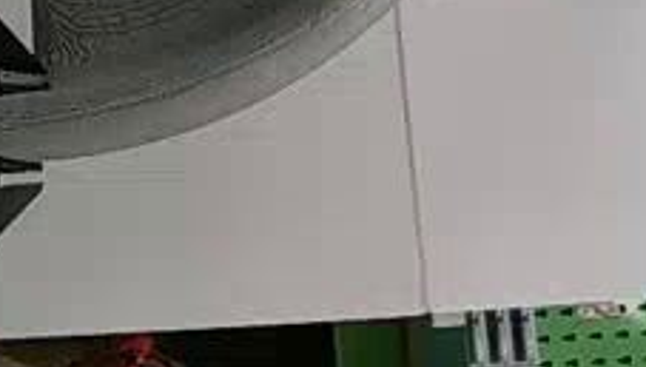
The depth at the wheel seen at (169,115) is 0.134 m.
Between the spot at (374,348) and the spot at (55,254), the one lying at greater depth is the spot at (374,348).
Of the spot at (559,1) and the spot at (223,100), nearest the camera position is the spot at (223,100).
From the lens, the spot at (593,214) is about 0.389 m away.
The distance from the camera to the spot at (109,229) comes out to 0.406 m.
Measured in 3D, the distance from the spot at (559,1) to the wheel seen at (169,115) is 0.325 m.
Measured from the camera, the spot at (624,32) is 0.383 m away.
